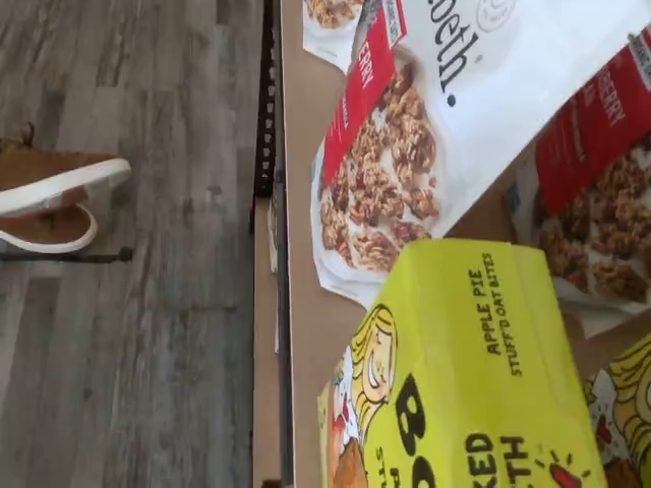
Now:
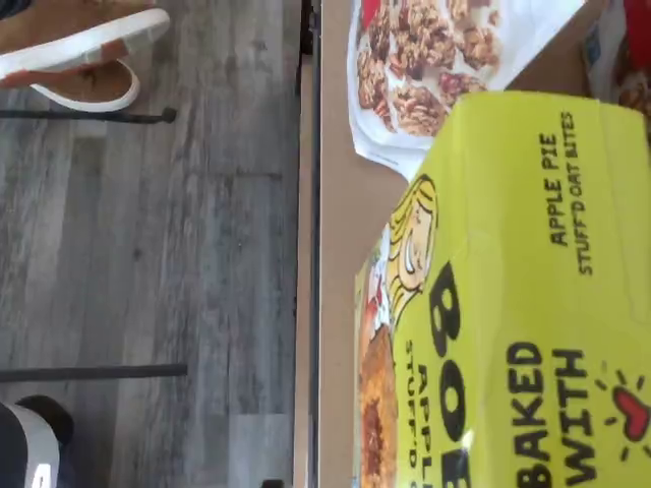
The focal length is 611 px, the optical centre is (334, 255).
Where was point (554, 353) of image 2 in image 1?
[502, 440]
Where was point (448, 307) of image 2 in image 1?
[413, 411]
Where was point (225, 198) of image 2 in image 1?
[180, 333]
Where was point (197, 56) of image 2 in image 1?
[155, 199]
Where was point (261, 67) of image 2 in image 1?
[217, 209]
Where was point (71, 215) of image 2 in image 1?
[21, 355]
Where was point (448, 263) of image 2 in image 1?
[410, 375]
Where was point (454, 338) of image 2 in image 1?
[421, 436]
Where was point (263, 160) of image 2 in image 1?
[218, 294]
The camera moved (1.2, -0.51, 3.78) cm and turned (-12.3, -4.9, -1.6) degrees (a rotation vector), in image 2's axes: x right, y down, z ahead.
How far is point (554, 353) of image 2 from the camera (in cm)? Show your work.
Same point in image 1: (502, 440)
Lens distortion: small
Corrected for the turn = (502, 440) rotated by (12.3, 4.9, 1.6) degrees = (548, 312)
Parallax in y = 312 - 353 = -41 px
Pixels from centre = 312 - 255 = 57 px
Depth = (focal length × move down - pixels from centre × move ahead) / parallax = (611 × (-0.51) - 57 × 3.78) / (-41) = (-311.61 - 215.46) / (-41) = -527.07 / (-41) = 12.9 cm
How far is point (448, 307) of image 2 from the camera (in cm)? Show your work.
Same point in image 1: (413, 411)
Lens distortion: small
Corrected for the turn = (413, 411) rotated by (12.3, 4.9, 1.6) degrees = (461, 281)
Parallax in y = 281 - 307 = -26 px
Pixels from centre = 281 - 255 = 26 px
Depth = (focal length × move down - pixels from centre × move ahead) / parallax = (611 × (-0.51) - 26 × 3.78) / (-26) = (-311.61 - 98.28) / (-26) = -409.89 / (-26) = 15.8 cm
